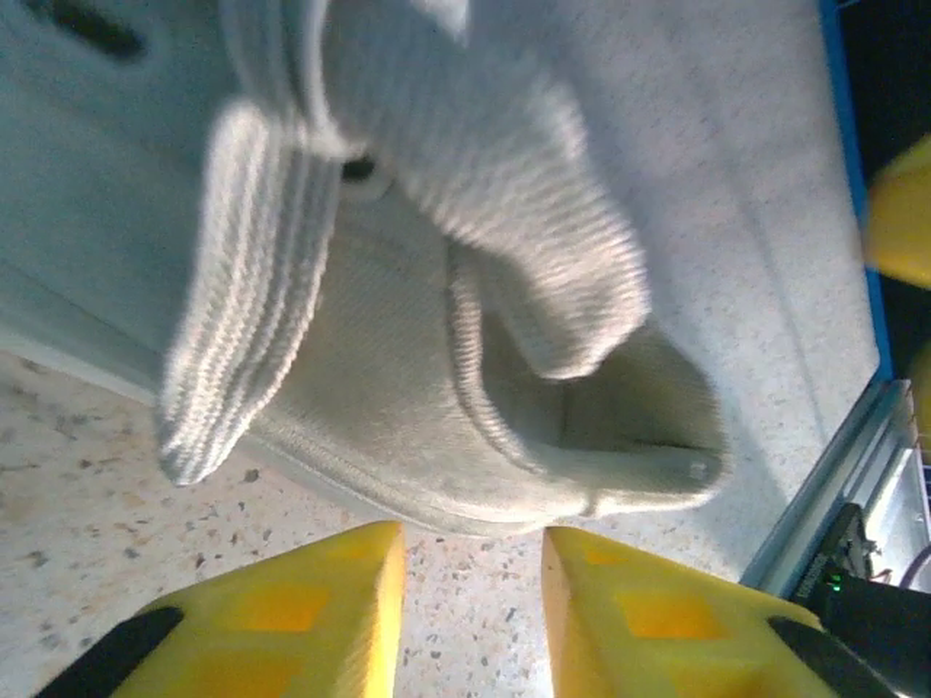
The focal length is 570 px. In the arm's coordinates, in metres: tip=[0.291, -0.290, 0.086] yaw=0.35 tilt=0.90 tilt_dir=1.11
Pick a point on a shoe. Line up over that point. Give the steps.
Shoe: at (438, 362)
Going straight down, the gripper lands at: (279, 497)
Gap right in the picture ≈ -0.010 m (measured parallel to the ground, though from here the point appears right of the landing spot)
Gap up in the picture ≈ 0.031 m
Picture right, in the arm's axes = (cos(yaw), sin(yaw)) = (cos(0.35), sin(0.35)) = (0.939, 0.343)
Picture up, in the arm's axes = (-sin(yaw), cos(yaw)) = (-0.343, 0.939)
Move = gap right * picture right + gap up * picture up = -0.010 * (0.939, 0.343) + 0.031 * (-0.343, 0.939) = (-0.020, 0.026) m
Goal = tip + move = (0.291, -0.290) + (-0.020, 0.026) = (0.271, -0.264) m
Length of the move = sqrt((-0.020)^2 + 0.026^2) = 0.033 m
Lined up before moving (within 0.02 m)? 0.033 >= 0.02, so no
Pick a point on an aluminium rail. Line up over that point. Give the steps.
Aluminium rail: at (822, 500)
Going straight down, the gripper lands at: (279, 497)
Gap right in the picture ≈ 0.413 m
Gap up in the picture ≈ -0.046 m
Picture right, in the arm's axes = (cos(yaw), sin(yaw)) = (cos(0.35), sin(0.35)) = (0.939, 0.343)
Picture up, in the arm's axes = (-sin(yaw), cos(yaw)) = (-0.343, 0.939)
Move = gap right * picture right + gap up * picture up = 0.413 * (0.939, 0.343) + (-0.046) * (-0.343, 0.939) = (0.404, 0.098) m
Goal = tip + move = (0.291, -0.290) + (0.404, 0.098) = (0.695, -0.192) m
Length of the move = sqrt(0.404^2 + 0.098^2) = 0.416 m
Lined up before moving (within 0.02 m)? 0.416 >= 0.02, so no
